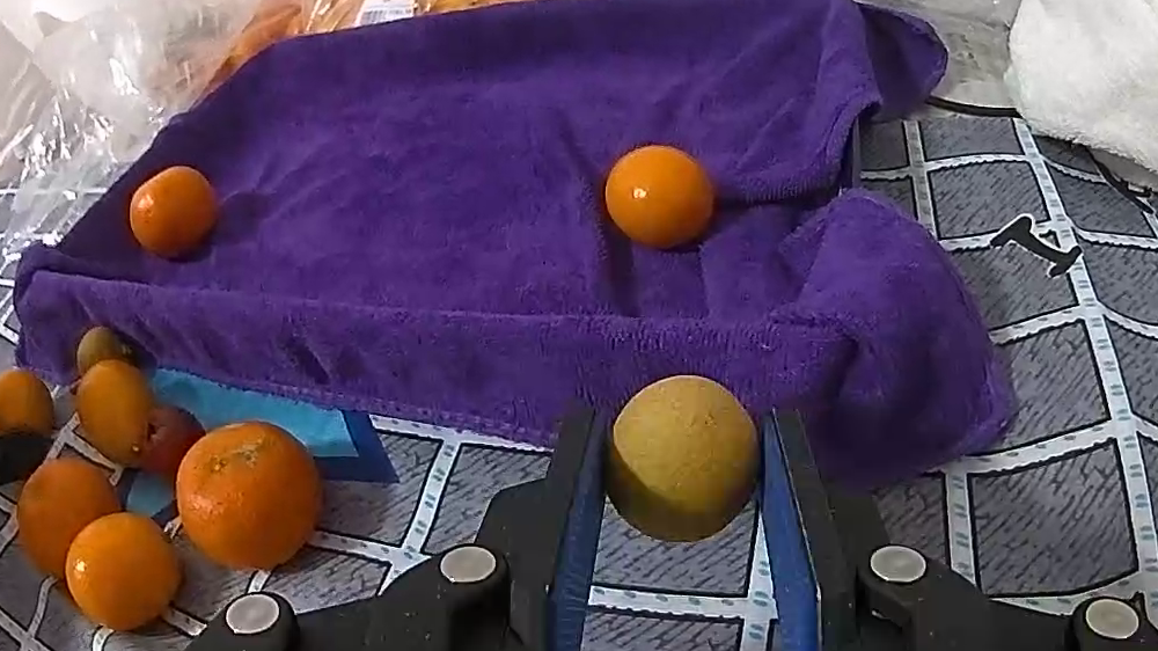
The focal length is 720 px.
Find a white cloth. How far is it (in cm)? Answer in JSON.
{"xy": [1153, 52], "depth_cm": 18.4}
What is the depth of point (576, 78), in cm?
32.4
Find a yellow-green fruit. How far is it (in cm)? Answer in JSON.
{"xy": [683, 444], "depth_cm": 11.2}
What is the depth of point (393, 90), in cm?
34.4
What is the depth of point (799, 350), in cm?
14.4
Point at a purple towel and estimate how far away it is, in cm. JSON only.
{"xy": [413, 250], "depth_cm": 24.2}
